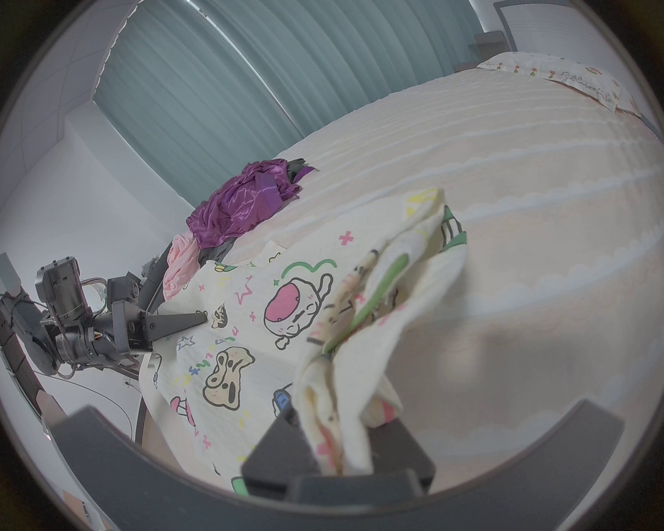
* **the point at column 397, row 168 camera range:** 21.9 cm.
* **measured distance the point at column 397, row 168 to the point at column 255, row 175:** 30.9 cm.
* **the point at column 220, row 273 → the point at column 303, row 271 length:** 17.9 cm.
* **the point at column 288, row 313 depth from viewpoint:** 14.0 cm.
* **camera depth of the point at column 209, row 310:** 22.9 cm.
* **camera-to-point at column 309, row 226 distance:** 24.9 cm.
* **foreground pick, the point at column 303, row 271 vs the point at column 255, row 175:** The point at column 303, row 271.
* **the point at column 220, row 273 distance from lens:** 24.3 cm.
